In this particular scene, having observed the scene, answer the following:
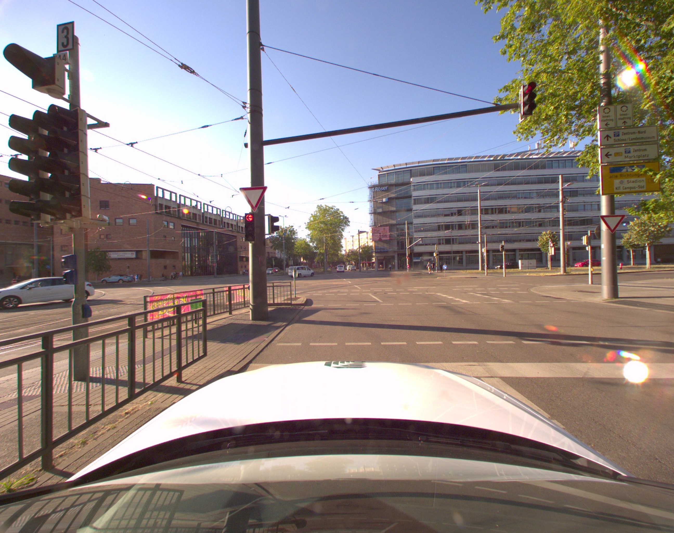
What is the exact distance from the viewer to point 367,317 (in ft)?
24.9

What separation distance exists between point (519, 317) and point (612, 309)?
3878 mm

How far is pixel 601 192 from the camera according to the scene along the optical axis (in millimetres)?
10110

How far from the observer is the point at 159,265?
54544 mm

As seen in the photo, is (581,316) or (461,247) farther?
(461,247)

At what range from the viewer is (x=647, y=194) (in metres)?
12.2

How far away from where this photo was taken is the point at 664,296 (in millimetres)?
9846

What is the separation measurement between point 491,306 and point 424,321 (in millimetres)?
3868

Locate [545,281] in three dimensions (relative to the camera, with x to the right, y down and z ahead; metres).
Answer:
(15.71, 1.23, 19.47)

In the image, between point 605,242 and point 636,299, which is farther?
point 605,242

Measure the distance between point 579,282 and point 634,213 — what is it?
7.76 meters

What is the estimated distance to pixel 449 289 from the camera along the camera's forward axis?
611 inches

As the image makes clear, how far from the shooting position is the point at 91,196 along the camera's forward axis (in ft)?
10.8

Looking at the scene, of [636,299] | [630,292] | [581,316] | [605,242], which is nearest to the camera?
[581,316]

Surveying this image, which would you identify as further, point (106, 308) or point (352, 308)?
point (106, 308)

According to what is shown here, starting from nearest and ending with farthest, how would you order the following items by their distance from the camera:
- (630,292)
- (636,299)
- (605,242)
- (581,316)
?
1. (581,316)
2. (636,299)
3. (630,292)
4. (605,242)

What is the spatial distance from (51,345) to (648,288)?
22.9 metres

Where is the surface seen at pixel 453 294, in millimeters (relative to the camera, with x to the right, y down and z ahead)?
(5821, 1498, 13076)

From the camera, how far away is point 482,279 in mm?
22323

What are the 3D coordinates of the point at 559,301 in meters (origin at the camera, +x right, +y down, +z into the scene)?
(8.64, 1.44, 10.01)

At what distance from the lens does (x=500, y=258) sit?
5867 centimetres

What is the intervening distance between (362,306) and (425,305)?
2.42 m

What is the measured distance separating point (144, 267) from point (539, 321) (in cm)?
6561
